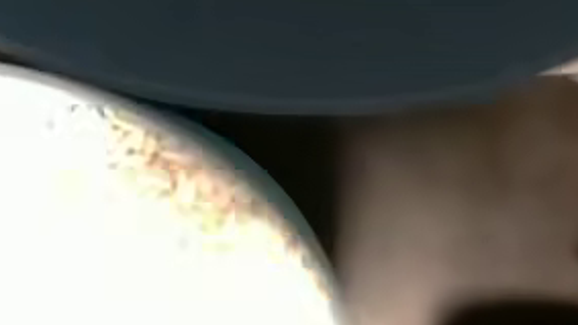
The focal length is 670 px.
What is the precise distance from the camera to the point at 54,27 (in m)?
0.106

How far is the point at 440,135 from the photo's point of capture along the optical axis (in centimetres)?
14.5

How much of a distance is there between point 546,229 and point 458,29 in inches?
2.50

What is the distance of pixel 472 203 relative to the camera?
0.487ft

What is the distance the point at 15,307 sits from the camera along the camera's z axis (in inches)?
5.77

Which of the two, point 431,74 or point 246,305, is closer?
point 431,74

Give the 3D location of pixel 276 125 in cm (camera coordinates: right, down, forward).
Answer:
(-0.2, -0.8, 14.7)

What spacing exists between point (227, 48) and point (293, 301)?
5.5 centimetres

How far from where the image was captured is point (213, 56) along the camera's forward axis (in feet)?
0.354

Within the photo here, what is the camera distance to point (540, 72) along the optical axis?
0.316ft

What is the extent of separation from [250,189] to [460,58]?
0.169 ft

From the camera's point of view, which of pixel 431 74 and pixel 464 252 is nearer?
pixel 431 74

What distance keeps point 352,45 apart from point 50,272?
0.264 feet

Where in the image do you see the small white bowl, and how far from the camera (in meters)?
(19, 313), 0.147 meters

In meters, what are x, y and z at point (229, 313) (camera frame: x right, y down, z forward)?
(-0.012, 0.032, 0.141)

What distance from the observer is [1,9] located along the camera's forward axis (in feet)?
0.344

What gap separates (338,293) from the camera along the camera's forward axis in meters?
0.154
